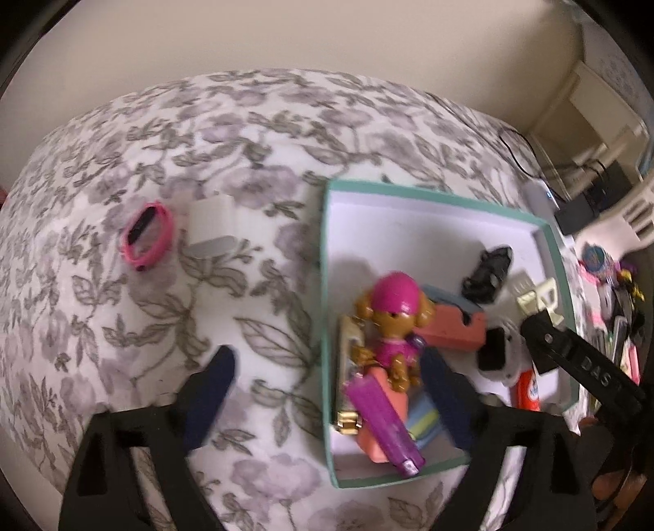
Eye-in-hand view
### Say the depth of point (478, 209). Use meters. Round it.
about 0.22 m

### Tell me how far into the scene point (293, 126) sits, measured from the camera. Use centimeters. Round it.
about 25 cm

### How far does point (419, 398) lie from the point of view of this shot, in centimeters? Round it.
about 16 cm

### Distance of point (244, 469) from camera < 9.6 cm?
no

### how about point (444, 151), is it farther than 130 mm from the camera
yes

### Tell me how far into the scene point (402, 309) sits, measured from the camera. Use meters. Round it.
about 0.14 m

